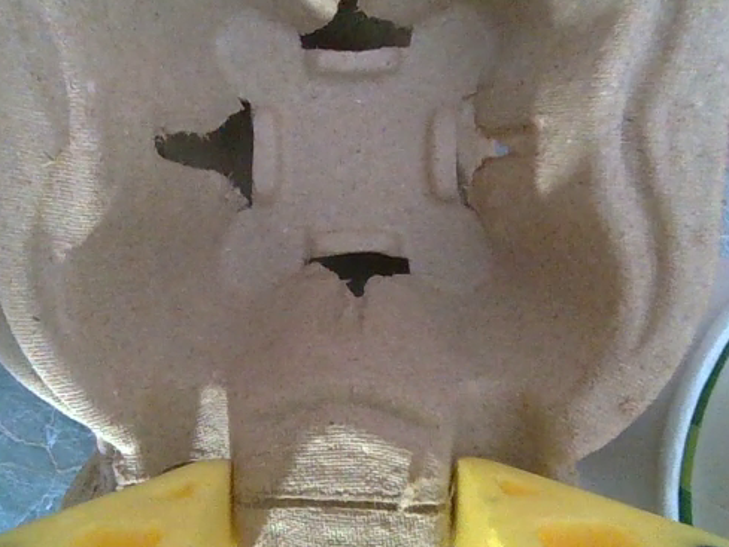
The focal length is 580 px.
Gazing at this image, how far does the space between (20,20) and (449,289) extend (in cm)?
7.5

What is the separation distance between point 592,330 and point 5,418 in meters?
0.160

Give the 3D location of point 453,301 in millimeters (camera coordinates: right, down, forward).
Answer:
(15, 5, 101)

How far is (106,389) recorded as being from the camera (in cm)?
8.4

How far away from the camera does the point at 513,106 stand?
91mm

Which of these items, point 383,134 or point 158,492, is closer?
point 158,492

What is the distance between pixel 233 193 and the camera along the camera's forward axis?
104 mm

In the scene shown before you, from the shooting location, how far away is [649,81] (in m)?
0.075

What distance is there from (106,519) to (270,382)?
2.8cm

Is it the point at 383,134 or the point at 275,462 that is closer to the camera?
the point at 275,462

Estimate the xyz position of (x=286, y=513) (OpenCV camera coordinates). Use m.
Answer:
(-0.011, 0.033, 0.081)

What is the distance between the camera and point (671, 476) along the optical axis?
0.108m

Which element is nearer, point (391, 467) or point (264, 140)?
point (391, 467)

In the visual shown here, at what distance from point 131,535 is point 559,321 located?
0.065 m

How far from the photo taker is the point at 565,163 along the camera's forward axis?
0.083 metres

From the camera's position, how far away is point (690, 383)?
0.354 ft

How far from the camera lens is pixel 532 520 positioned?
7.1 cm

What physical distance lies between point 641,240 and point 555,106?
0.073 feet

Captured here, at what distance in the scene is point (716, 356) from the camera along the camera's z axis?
107 mm

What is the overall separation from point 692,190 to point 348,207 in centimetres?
5.4

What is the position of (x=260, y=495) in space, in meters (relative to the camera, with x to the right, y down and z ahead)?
(-0.015, 0.031, 0.081)
